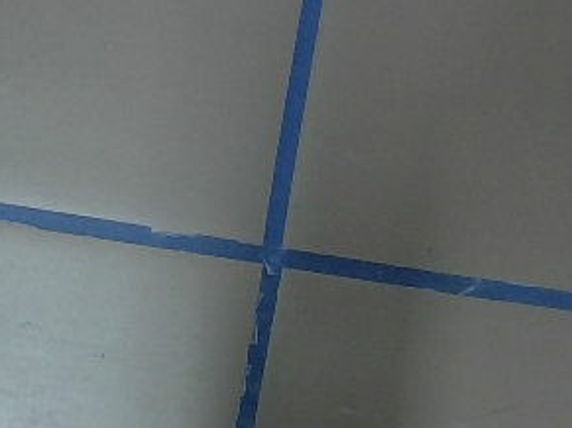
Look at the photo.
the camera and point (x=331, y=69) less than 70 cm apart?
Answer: yes
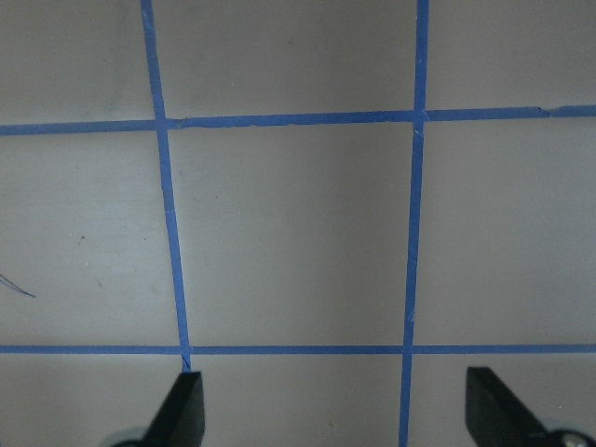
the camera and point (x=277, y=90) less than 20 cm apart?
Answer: no
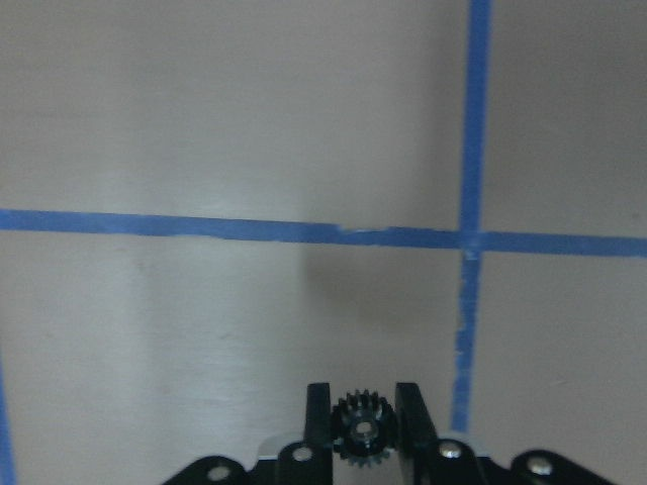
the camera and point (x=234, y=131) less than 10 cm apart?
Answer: no
